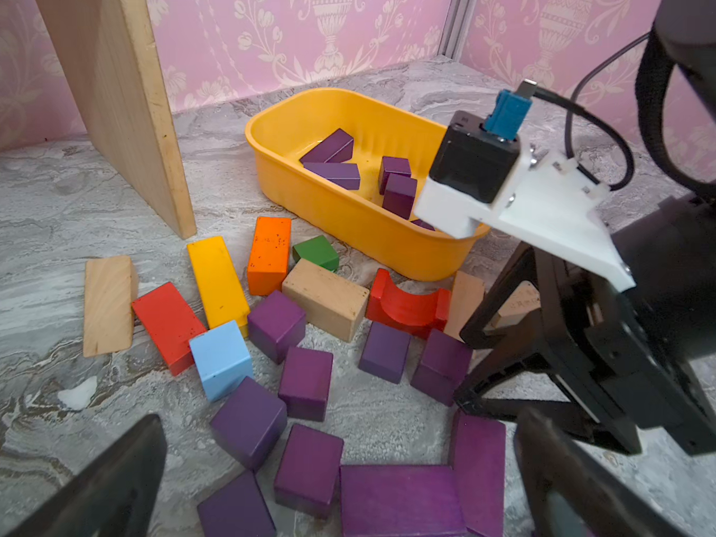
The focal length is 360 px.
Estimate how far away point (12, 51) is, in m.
0.378
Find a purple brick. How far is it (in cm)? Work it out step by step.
Pixel: (312, 456)
Opposite edges: (281, 461), (337, 479)
Size in the image = sqrt((337 - 281)^2 + (479 - 461)^2) = 59 px
Real size ≈ 3.0 cm
Depth = focal length * real size / size in the image = 360 * 3.0 / 59 = 18.3 cm
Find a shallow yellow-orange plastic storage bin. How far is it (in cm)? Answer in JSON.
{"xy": [425, 253], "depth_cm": 27.3}
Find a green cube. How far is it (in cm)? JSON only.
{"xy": [315, 249], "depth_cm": 30.7}
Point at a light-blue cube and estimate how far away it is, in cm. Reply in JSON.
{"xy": [220, 353], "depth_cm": 21.9}
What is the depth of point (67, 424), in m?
0.210
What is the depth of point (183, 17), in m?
0.457
